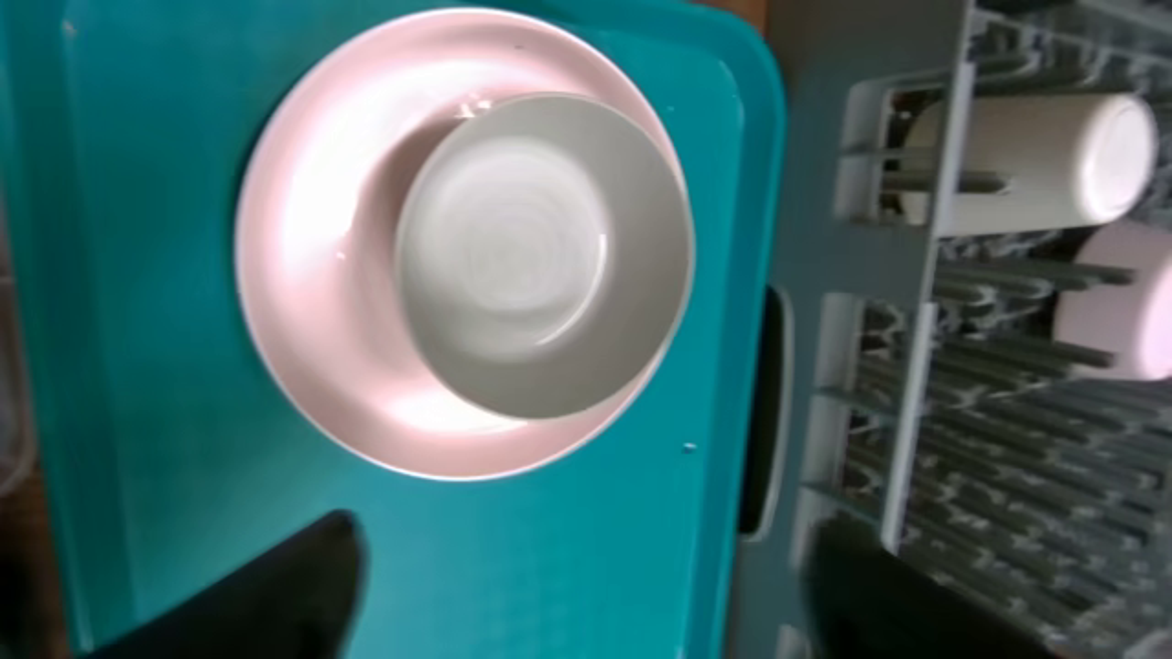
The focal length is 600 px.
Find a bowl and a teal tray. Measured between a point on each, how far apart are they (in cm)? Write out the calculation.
Bowl: pixel (546, 249), depth ≈ 26.4 cm
Teal tray: pixel (563, 561), depth ≈ 31.4 cm
Offset across the image ≈ 15.8 cm
Depth offset = 31.4 - 26.4 = 5.0 cm
Total distance = √(offset across the image² + depth offset²) = √(15.8² + 5.0²) = 16.6 cm
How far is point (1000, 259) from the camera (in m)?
0.41
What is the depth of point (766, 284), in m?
0.32
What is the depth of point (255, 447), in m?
0.23
